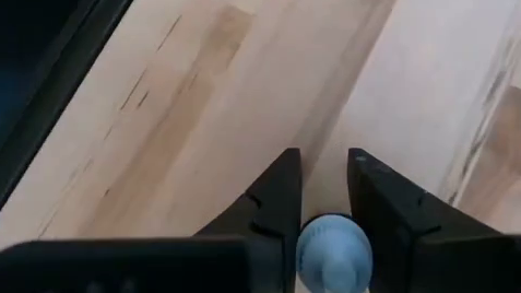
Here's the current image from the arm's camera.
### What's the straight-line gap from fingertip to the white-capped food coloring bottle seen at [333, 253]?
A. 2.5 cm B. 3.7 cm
B. 3.7 cm

